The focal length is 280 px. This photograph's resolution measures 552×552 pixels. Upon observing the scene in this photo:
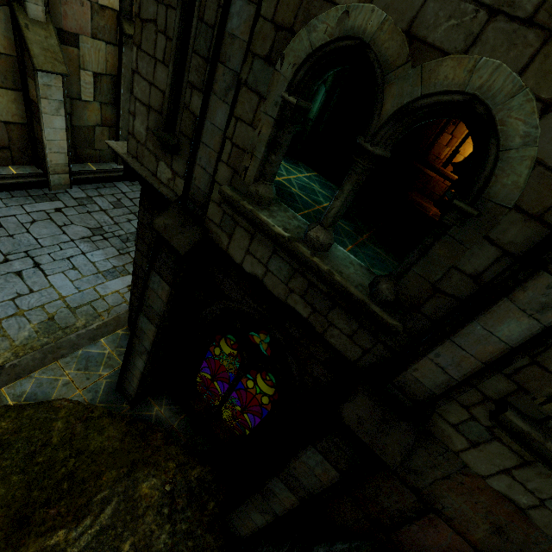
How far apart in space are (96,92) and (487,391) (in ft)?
50.8

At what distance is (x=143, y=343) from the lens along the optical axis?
564 cm

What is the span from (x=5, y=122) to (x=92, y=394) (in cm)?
1037

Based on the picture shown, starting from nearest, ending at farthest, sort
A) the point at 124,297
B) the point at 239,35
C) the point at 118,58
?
the point at 239,35 → the point at 124,297 → the point at 118,58

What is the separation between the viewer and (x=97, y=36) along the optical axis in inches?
404

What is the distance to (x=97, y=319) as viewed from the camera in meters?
8.34

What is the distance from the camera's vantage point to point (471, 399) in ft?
9.21

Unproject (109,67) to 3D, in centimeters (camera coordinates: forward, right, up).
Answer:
(1116, -672, 843)

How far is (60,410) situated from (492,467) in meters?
7.86

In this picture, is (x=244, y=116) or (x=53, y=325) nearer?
(x=244, y=116)

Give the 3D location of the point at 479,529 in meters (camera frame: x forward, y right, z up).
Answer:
(3.20, 2.37, -2.94)

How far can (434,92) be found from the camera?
2.14 m

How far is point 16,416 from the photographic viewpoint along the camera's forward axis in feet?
19.0

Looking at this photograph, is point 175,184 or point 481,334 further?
point 175,184

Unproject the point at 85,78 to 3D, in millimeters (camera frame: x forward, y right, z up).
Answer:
(10789, -7434, 7738)

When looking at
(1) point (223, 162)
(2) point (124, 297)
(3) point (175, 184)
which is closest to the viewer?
(1) point (223, 162)

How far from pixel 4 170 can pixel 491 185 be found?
14988 mm

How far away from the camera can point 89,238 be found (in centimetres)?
1046

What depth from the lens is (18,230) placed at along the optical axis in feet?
31.1

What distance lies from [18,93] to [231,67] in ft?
37.7

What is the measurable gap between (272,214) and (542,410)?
3288mm

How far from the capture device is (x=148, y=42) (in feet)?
12.2

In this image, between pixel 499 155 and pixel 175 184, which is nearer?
pixel 499 155
